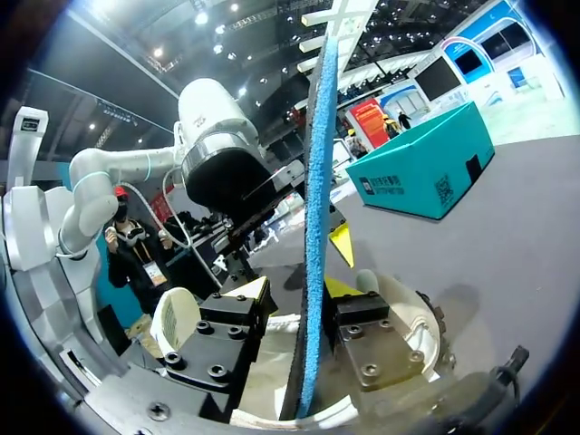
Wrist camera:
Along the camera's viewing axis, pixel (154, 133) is 4.92 meters out.
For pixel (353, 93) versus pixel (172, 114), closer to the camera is pixel (172, 114).
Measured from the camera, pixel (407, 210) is 0.36 meters away.
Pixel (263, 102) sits 6.69 meters from the camera.
